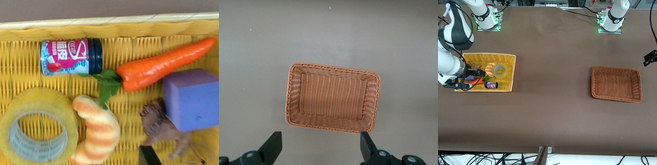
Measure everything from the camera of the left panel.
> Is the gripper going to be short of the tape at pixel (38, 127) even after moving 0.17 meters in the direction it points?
yes
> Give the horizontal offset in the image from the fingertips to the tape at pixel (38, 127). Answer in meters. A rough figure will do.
left: 0.06 meters
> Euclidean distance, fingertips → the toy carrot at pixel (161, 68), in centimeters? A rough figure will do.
23 centimeters
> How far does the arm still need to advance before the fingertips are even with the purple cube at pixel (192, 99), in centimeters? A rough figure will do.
17 centimeters
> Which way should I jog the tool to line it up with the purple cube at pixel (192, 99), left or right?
right
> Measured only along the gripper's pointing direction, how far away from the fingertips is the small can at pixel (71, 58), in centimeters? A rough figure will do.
17 centimeters
